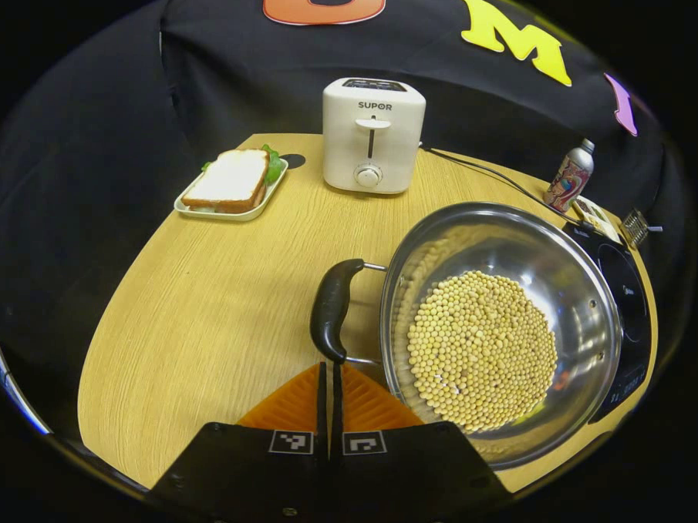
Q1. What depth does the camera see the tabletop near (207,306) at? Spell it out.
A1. Twenty-one centimetres

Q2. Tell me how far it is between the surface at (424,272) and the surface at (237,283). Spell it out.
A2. Eighteen centimetres

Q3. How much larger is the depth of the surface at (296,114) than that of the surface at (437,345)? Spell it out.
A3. Twenty-five centimetres

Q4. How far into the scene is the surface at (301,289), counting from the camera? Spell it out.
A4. Twenty-three centimetres

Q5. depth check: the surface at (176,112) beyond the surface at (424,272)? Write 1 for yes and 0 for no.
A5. 1

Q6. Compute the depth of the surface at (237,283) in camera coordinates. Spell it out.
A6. Twenty-three centimetres

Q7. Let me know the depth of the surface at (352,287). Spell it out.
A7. Twenty-four centimetres

